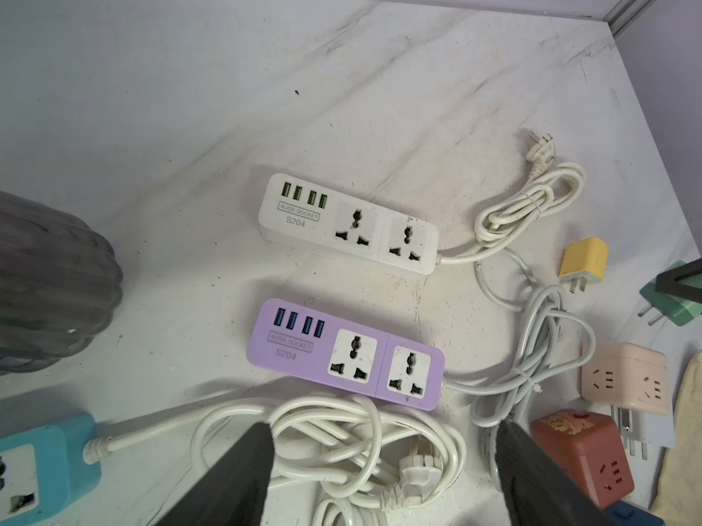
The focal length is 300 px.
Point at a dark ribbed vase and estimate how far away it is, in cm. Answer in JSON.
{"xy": [32, 290], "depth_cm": 15.6}
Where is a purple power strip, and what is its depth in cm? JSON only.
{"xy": [344, 354], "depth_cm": 24.0}
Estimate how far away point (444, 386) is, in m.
0.28
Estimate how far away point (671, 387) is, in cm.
38.4
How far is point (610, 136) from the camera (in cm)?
45.4
